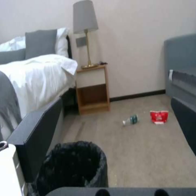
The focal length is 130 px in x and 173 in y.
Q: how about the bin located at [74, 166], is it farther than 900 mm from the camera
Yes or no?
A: No
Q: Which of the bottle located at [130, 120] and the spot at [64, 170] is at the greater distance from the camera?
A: The bottle located at [130, 120]
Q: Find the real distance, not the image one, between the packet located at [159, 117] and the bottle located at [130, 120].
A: Approx. 263 mm
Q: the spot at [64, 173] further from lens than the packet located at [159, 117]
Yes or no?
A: No
